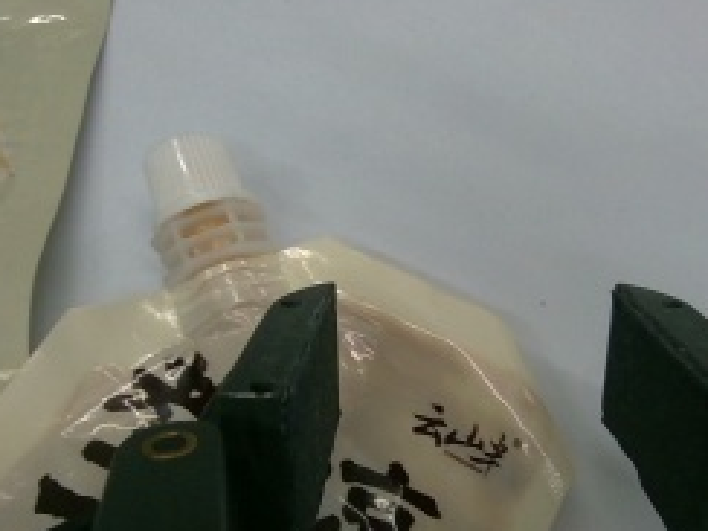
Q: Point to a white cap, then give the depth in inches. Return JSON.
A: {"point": [195, 178], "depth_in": 6}
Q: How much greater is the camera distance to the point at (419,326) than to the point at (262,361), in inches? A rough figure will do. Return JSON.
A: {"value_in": 2}
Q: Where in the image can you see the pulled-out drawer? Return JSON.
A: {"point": null}
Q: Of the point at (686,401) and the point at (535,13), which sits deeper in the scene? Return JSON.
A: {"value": "point at (535,13)"}
